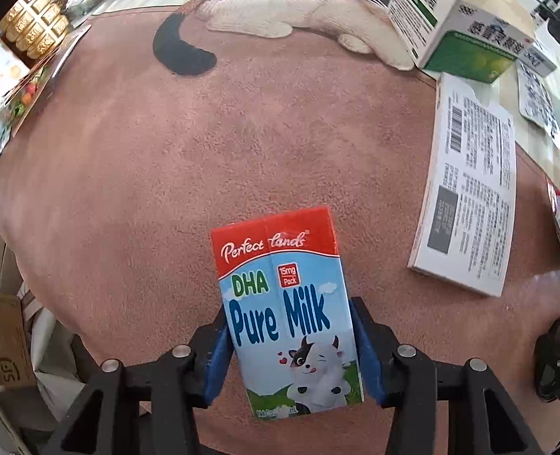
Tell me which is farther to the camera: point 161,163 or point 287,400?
point 161,163

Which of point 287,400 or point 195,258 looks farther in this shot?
point 195,258

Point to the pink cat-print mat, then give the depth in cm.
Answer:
[209,142], 14.3 cm

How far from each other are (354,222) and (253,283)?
66 millimetres

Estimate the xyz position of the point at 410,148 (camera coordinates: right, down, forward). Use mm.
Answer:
(79, -49, 133)

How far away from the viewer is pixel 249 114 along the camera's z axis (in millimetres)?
143

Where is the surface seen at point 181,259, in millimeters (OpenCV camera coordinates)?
(-58, 19, 137)

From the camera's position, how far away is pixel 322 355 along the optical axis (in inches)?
3.53

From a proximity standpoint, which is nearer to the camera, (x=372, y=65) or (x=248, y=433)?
(x=248, y=433)

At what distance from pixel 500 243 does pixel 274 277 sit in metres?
0.151

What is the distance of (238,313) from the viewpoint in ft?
0.308

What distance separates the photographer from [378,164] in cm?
13.3

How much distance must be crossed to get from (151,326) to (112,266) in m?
0.049

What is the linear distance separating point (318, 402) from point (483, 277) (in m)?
0.124

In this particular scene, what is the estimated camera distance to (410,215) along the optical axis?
5.06 inches

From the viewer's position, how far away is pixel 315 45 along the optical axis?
0.487ft

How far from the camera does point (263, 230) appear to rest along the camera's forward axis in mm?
98

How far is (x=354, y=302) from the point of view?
10.3cm
